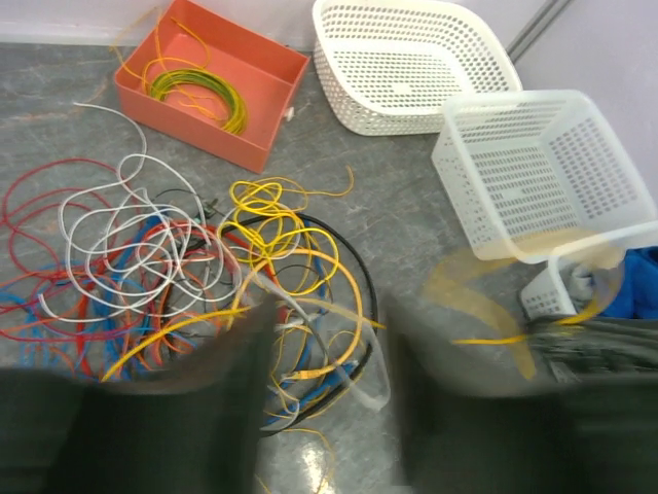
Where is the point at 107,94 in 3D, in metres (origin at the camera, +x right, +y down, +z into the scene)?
(-0.296, -0.201, 0.519)

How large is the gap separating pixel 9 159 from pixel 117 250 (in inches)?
6.35

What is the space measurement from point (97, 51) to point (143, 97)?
14.6cm

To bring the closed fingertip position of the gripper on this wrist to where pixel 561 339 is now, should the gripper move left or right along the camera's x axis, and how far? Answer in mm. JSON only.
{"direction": "right", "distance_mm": 102}

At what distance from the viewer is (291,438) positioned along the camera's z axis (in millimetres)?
433

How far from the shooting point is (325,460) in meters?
0.436

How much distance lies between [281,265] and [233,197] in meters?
0.102

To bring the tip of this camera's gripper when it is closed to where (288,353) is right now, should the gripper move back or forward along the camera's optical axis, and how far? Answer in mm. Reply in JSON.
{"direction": "forward", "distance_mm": 317}

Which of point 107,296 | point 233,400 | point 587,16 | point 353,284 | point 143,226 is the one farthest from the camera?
point 587,16

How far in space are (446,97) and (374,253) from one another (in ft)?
1.212

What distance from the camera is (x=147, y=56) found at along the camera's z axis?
0.523 m

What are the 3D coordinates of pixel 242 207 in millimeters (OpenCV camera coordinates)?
(-114, -51, 496)

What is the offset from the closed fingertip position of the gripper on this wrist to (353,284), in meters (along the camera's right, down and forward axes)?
(0.025, 0.028, 0.377)

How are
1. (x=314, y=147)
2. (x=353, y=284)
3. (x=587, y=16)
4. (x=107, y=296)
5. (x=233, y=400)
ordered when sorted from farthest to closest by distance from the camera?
(x=587, y=16)
(x=314, y=147)
(x=353, y=284)
(x=107, y=296)
(x=233, y=400)

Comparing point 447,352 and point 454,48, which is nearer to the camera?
point 447,352

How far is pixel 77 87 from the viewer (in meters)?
0.508

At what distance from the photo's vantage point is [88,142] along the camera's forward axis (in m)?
0.485

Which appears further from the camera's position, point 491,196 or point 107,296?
point 491,196

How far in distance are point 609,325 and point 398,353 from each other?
0.131 meters

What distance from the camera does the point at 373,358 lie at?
19.74 inches

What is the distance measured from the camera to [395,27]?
2.333ft

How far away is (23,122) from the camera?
0.468 meters

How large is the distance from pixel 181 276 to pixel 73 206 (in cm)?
14.6

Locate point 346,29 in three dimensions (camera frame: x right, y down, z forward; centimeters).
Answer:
(2.0, -37.1, 67.7)

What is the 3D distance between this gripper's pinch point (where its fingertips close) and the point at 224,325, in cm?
33.6

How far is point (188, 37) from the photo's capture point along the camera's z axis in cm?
59.1

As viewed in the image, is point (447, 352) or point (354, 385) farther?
point (354, 385)
